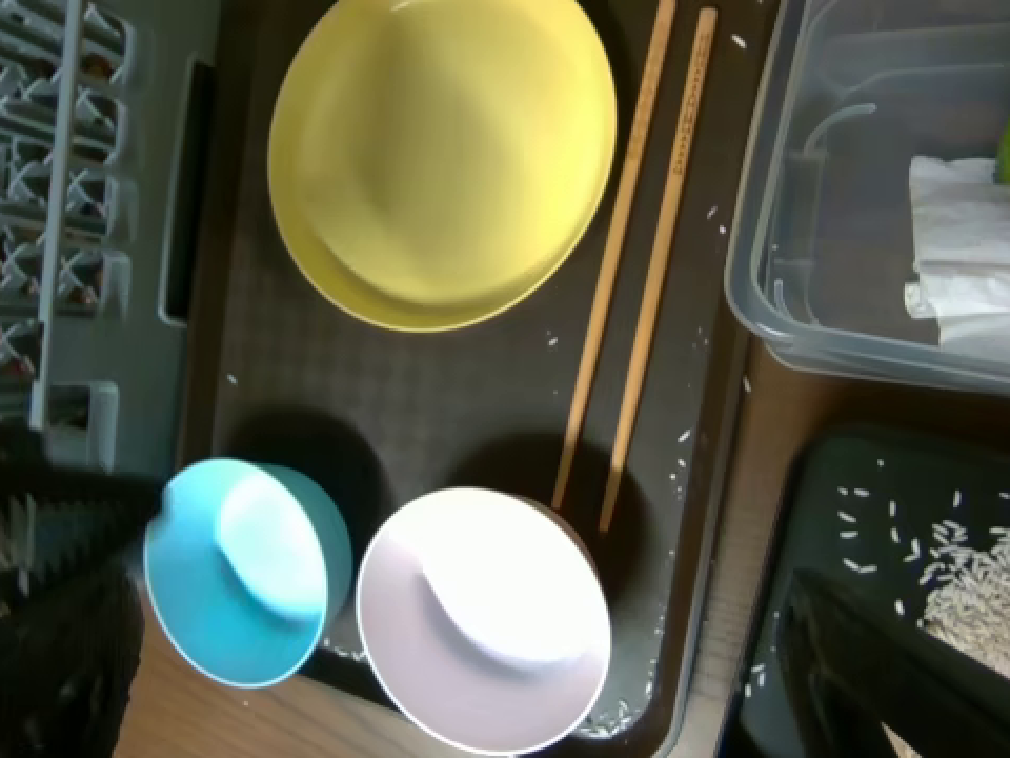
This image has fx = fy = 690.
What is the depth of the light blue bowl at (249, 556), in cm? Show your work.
Physical size ≈ 12.0 cm
Edges: (202, 670), (287, 468)
Size in pixels = √((287 − 202)² + (670 − 468)²) = 219 px
Distance from the camera = focal length × physical size / size in pixels = 690 × 12.0 / 219 = 37.8 cm
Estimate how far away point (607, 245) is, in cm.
32.0
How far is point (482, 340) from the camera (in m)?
0.347
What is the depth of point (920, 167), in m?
0.263
